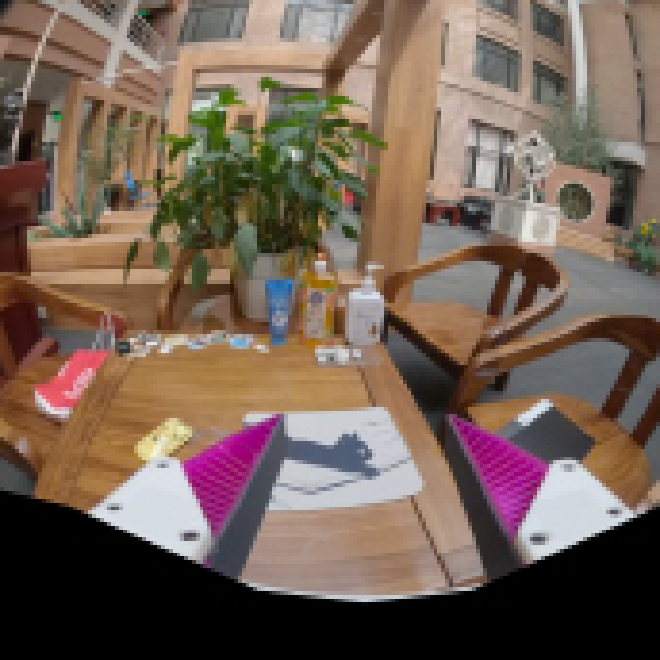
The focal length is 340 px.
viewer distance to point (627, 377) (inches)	29.4
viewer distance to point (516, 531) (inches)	2.7
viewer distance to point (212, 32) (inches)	178.8
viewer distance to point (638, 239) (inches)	189.2
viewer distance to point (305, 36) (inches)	188.8
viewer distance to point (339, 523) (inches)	15.3
